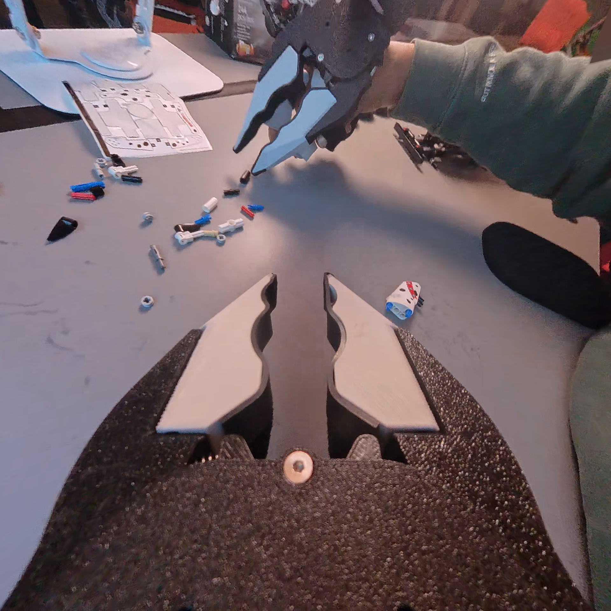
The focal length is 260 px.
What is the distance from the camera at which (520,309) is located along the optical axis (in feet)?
1.00

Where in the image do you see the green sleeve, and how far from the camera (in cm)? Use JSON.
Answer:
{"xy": [512, 126], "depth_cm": 26.8}

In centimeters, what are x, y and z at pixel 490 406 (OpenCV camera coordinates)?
(16.3, 8.8, 22.5)

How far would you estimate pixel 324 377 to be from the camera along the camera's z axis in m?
0.20

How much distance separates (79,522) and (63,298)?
0.585 ft

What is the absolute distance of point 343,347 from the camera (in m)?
0.09

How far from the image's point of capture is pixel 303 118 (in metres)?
0.24

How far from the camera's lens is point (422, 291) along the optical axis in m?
0.28

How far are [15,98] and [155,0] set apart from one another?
1959mm

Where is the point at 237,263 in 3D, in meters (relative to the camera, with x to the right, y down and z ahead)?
(-0.060, -0.037, 0.226)

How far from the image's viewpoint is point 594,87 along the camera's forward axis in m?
0.24

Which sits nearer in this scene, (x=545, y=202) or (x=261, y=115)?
(x=261, y=115)

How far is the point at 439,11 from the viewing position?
2.99 meters

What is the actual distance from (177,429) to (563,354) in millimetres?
391

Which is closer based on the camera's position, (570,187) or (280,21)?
(570,187)

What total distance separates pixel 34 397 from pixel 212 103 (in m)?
0.38

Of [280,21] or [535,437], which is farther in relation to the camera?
[280,21]

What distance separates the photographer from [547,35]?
1.96 m
